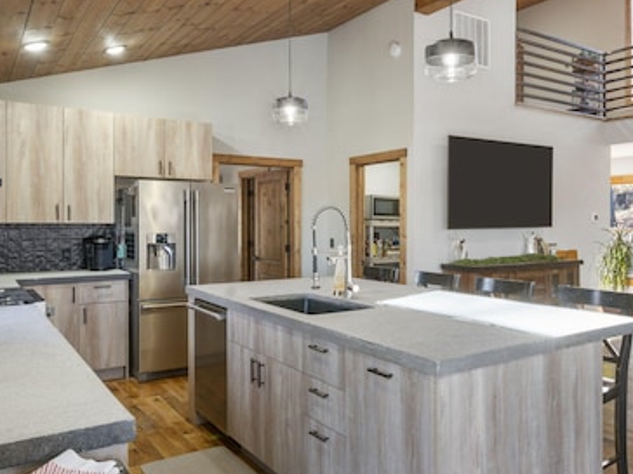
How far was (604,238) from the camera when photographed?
7805mm

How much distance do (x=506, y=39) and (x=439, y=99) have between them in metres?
1.40

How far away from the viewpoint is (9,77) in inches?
199

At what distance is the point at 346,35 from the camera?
6.33 metres

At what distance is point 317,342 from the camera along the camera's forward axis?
257 centimetres

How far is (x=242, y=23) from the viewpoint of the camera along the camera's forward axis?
517cm

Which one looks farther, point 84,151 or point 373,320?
point 84,151

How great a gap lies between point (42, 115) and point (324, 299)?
3.09 m

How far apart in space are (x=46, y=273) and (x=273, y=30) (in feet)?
10.2

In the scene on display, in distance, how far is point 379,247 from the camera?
7937 mm

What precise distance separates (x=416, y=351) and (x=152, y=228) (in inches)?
144

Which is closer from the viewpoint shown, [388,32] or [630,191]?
[388,32]

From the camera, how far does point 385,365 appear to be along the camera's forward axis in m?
2.15

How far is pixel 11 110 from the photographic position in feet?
15.9

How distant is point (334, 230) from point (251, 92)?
1.76 metres

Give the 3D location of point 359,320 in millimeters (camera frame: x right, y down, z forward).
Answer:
(197, 371, 2614)

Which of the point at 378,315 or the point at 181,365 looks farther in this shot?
the point at 181,365

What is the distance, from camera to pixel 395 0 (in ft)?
18.6

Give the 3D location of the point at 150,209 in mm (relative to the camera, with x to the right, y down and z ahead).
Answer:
(-1418, -248, 5149)

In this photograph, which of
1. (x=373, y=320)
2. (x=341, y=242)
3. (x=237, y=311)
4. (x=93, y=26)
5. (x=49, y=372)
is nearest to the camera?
(x=49, y=372)

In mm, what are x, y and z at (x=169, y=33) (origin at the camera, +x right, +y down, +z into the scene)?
(-1184, -1661, 4774)

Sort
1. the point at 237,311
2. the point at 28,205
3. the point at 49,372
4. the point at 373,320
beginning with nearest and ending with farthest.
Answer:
the point at 49,372, the point at 373,320, the point at 237,311, the point at 28,205

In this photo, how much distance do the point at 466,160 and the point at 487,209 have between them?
60 cm
